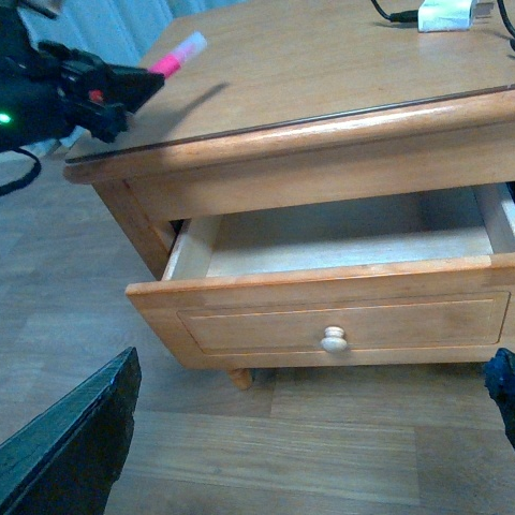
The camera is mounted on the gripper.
how far is the marker at (x=173, y=57) off the gripper line vertically in the hand cam Up 40 millimeters
Tool tip moves 100 millimeters along its heading. Still short of the drawer at (x=358, y=317) afterwards? Yes
Is the gripper currently to the right of the drawer at (x=358, y=317), so that it must move left? No
How far forward along the gripper's pointing direction does the marker at (x=173, y=57) sit relative to the gripper's fingertips? 325 millimeters
how much left or right till im lined up with the marker at (x=173, y=57) Left 93 millimeters
